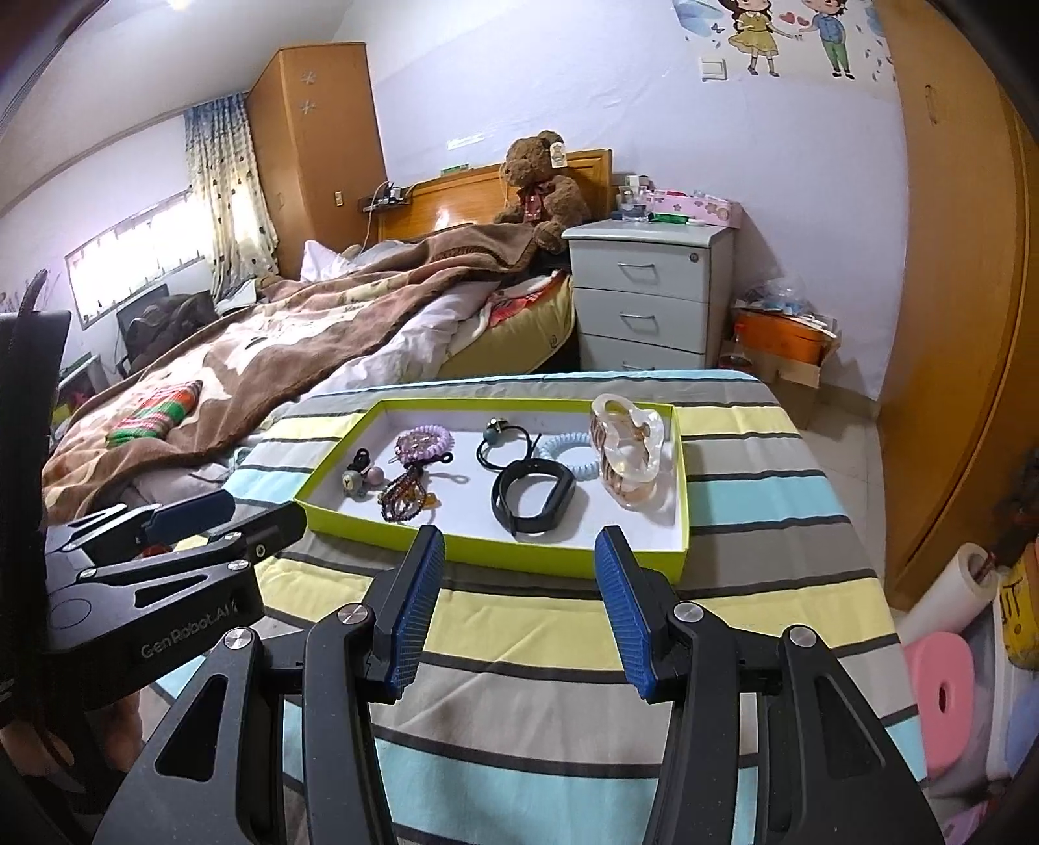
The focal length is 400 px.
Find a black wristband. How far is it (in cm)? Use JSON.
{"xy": [550, 517], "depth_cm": 25.1}
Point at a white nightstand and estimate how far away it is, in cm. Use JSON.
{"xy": [650, 286], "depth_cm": 91.8}
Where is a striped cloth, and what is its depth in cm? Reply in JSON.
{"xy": [521, 738], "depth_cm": 15.2}
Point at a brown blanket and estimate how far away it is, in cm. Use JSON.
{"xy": [268, 353], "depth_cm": 78.0}
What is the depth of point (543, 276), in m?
1.122
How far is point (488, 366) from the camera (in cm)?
94.2
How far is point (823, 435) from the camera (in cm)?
99.1
